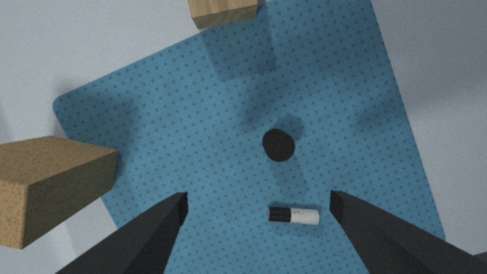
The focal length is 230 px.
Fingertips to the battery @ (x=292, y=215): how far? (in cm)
9.8 centimetres.

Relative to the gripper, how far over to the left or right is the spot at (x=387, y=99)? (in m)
0.131 metres right.

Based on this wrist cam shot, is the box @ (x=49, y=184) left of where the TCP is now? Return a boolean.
True

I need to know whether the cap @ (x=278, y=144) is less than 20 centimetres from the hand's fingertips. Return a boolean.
True

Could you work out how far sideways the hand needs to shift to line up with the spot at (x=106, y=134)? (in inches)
5.7 inches left.

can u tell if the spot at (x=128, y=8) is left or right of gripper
Left.

